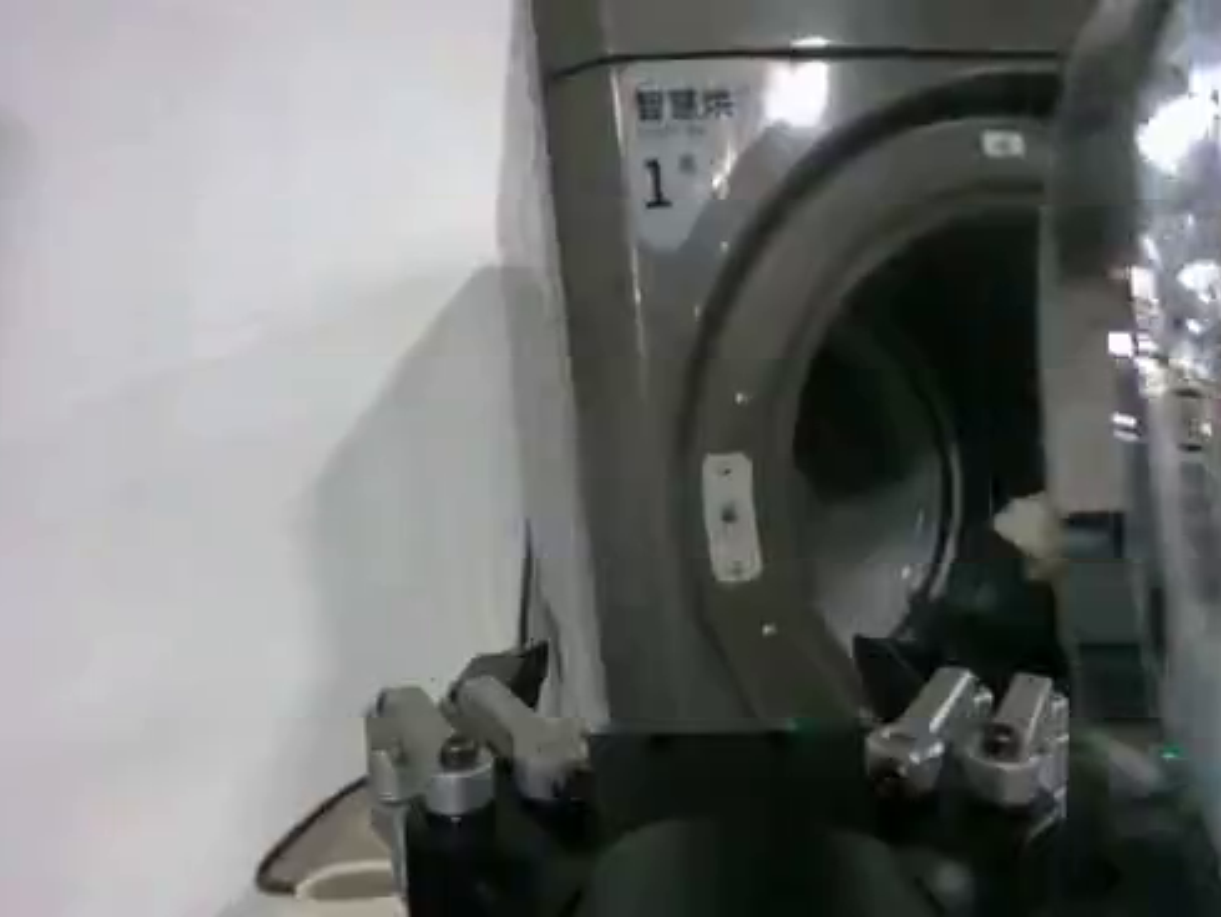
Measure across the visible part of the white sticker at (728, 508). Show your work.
Actual size ≈ 8.4 cm
Edge pixels: (723, 455), (737, 582)
Size in the image = sqrt((737 - 723)^2 + (582 - 455)^2) = 128 px
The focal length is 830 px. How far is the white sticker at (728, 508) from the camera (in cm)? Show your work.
Distance from the camera = focal length * actual size / size in the image = 830 * 8.4 / 128 = 54.5 cm
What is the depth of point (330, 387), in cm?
123.3
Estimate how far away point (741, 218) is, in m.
0.547
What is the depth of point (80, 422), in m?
1.142
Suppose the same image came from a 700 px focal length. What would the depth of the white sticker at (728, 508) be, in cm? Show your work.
Distance from the camera = focal length * actual size / size in the image = 700 * 8.4 / 128 = 45.9 cm
